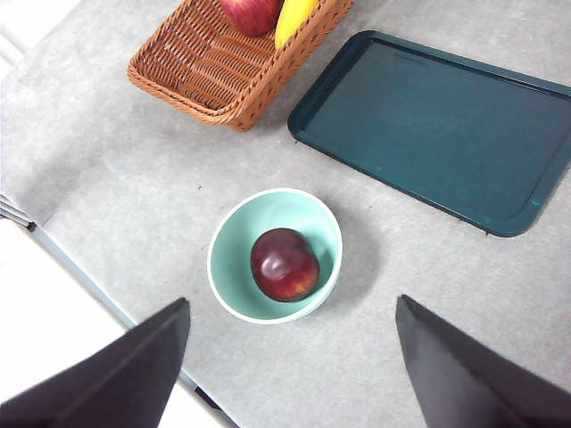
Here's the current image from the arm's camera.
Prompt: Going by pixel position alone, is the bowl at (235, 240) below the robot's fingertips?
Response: no

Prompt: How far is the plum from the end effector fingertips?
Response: ~21.1cm

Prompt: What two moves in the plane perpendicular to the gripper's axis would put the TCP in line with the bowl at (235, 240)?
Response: left: 5.7cm, down: 9.5cm

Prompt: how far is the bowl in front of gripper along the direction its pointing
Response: ~25.2cm

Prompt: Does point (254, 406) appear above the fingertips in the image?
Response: no

